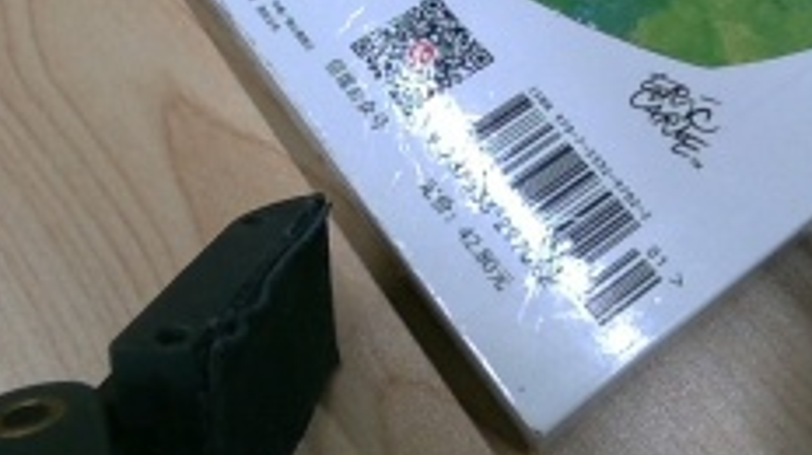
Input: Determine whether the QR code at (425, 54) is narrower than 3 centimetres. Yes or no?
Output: Yes.
